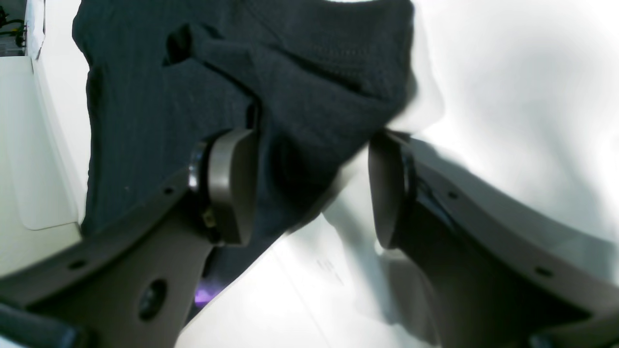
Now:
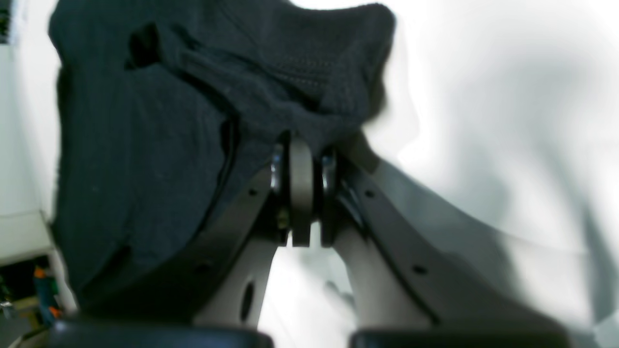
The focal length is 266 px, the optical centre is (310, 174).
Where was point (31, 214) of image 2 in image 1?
[65, 225]
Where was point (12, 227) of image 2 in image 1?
[48, 239]
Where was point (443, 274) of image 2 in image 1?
on the gripper
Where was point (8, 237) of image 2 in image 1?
[44, 248]
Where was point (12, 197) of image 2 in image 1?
[47, 210]
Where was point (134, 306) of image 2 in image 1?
on the gripper
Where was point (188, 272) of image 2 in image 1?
on the gripper
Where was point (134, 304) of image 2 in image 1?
on the gripper
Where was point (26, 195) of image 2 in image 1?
[60, 207]
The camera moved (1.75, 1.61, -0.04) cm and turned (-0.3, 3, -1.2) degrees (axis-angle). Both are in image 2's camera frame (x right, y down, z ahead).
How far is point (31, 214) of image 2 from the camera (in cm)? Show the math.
In image 1: (65, 225)
Lens distortion: small
With the camera's turn undone = (65, 225) rotated by (0.3, -3, 1.2) degrees = (37, 221)
Shift in y = 221 - 214 = 7 px, too small to triangulate
Depth ≈ 58.4 cm
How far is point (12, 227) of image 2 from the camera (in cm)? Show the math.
In image 1: (48, 239)
Lens distortion: too large to triangulate
Depth ≈ 55.7 cm
